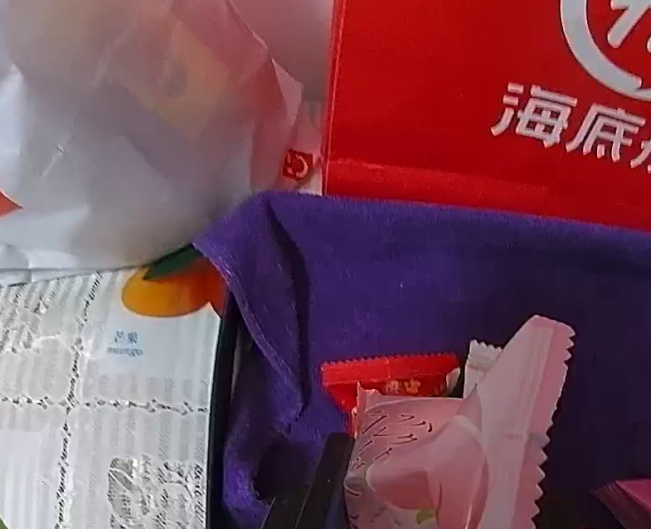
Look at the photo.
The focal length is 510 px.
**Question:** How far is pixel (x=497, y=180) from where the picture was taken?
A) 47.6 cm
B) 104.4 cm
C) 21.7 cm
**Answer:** C)

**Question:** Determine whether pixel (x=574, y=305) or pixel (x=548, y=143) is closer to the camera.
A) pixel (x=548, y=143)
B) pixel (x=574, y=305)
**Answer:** A)

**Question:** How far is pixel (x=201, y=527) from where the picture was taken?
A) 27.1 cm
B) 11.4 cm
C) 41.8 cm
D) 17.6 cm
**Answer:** D)

